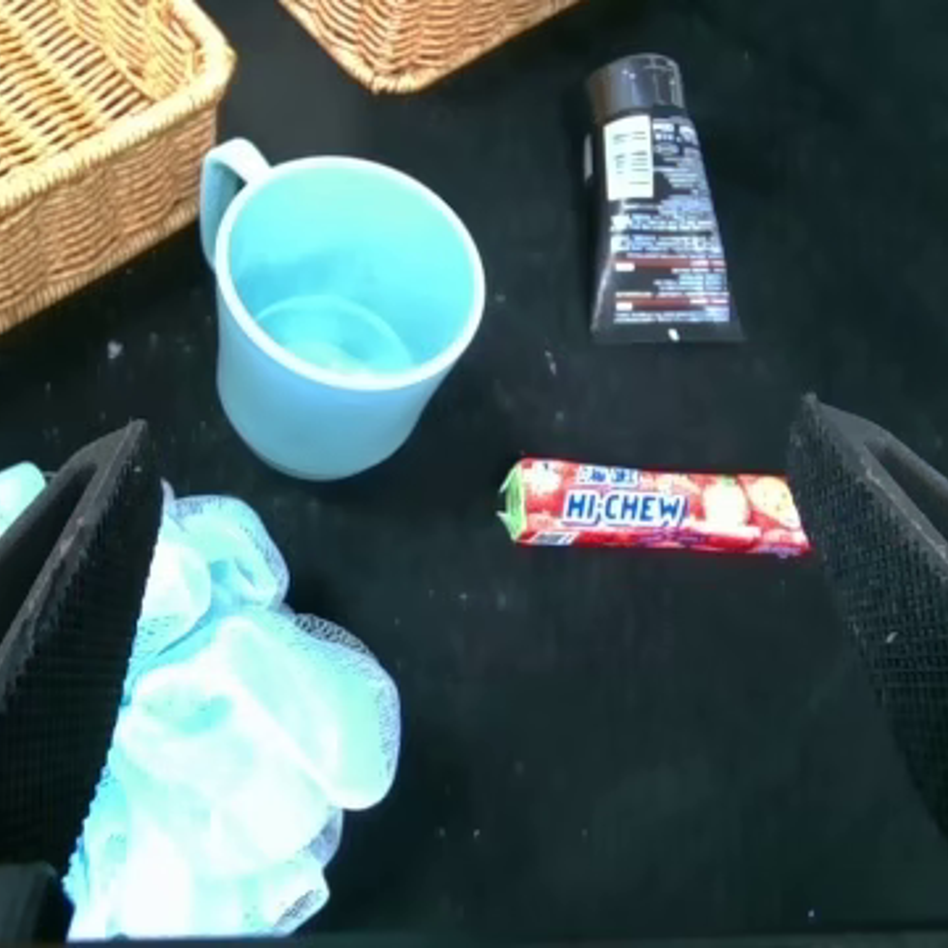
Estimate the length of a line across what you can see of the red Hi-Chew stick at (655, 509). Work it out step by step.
True span: about 2.9 cm
Edge pixels: (653, 548), (657, 472)
Span in pixels = sqrt((657 - 653)^2 + (548 - 472)^2) = 76 px
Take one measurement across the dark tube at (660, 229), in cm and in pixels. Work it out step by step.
True span: about 13.2 cm
Edge pixels: (653, 53), (666, 342)
Span in pixels = sqrt((666 - 653)^2 + (342 - 53)^2) = 289 px
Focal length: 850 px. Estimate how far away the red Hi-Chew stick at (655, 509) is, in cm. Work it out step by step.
Depth = focal length * true span / span in pixels = 850 * 2.9 / 76 = 32.4 cm
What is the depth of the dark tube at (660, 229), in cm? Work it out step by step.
Depth = focal length * true span / span in pixels = 850 * 13.2 / 289 = 38.8 cm
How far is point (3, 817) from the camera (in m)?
0.072
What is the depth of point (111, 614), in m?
0.097
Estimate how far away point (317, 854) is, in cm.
20.8
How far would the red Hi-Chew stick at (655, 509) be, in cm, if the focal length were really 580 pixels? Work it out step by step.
Depth = focal length * true span / span in pixels = 580 * 2.9 / 76 = 22.1 cm
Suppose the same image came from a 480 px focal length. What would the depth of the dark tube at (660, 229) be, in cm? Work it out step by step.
Depth = focal length * true span / span in pixels = 480 * 13.2 / 289 = 21.9 cm
